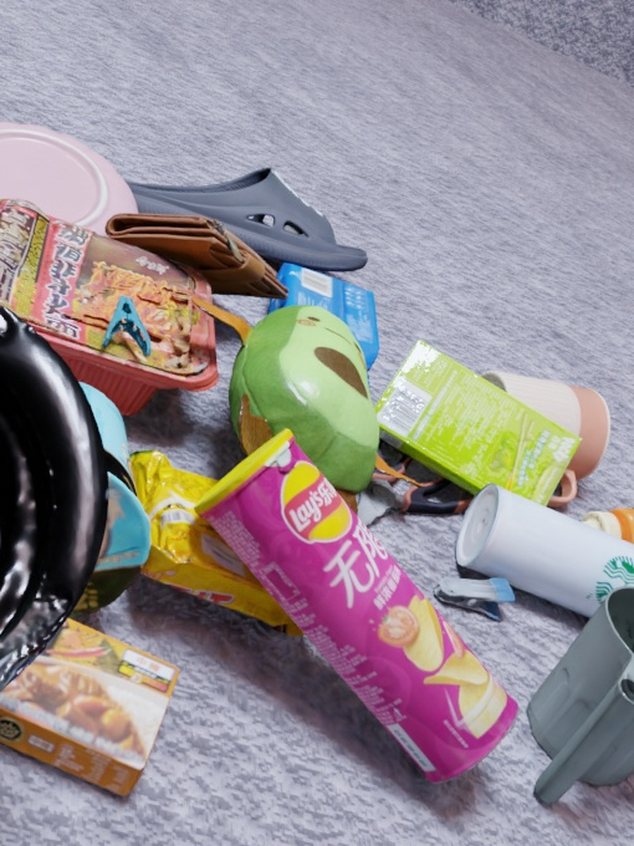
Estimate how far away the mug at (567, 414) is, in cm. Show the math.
Opposite edges: (495, 371), (564, 507)
Physical span parallel to the image plane ≈ 13.3 cm
Span in the image = sqrt((564 - 495)^2 + (507 - 371)^2) = 153 px
Focal length ≈ 1140 px
Distance from the camera = focal length * physical span / span in the image = 1140 * 13.3 / 153 = 99.1 cm
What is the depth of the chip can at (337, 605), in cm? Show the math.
Opposite edges: (239, 463), (488, 755)
Physical span parallel to the image plane ≈ 22.1 cm
Span in the image = sqrt((488 - 239)^2 + (755 - 463)^2) = 384 px
Distance from the camera = focal length * physical span / span in the image = 1140 * 22.1 / 384 = 65.6 cm
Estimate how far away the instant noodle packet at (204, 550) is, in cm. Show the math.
Opposite edges: (134, 452), (299, 634)
Physical span parallel to the image plane ≈ 15.2 cm
Span in the image = sqrt((299 - 134)^2 + (634 - 452)^2) = 246 px
Distance from the camera = focal length * physical span / span in the image = 1140 * 15.2 / 246 = 70.4 cm
